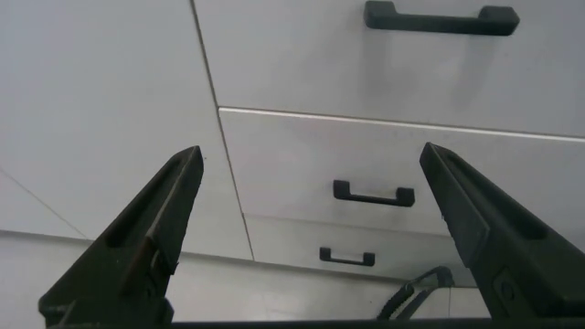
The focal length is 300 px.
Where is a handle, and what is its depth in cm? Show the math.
Position in the image: (496, 22)
Edge pixels: (364, 14), (518, 21)
Span in pixels = sqrt((518 - 364)^2 + (21 - 14)^2) = 154 px
Real span ≈ 10.5 cm
Depth = focal length * real span / span in pixels = 300 * 10.5 / 154 = 20.5 cm
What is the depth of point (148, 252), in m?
0.081
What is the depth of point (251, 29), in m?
0.240
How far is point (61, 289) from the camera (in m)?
0.068
